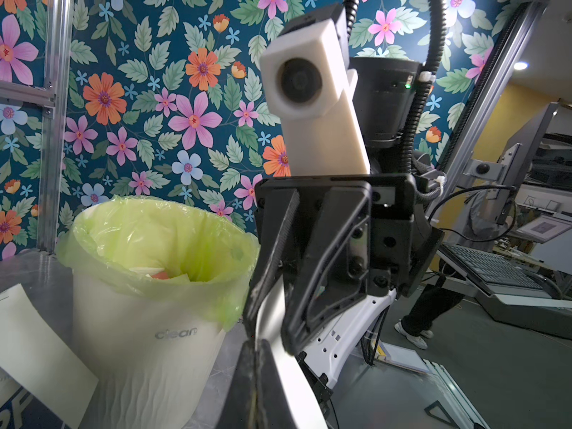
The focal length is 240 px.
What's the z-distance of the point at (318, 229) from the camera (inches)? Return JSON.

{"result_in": 5.1}

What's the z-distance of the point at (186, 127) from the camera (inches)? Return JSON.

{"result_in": 24.4}

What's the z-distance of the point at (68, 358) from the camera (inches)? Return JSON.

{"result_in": 9.7}

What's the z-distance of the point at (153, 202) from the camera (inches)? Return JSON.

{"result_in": 17.0}

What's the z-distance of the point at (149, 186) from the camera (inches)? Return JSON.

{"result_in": 25.7}

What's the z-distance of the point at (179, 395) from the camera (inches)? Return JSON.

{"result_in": 13.2}

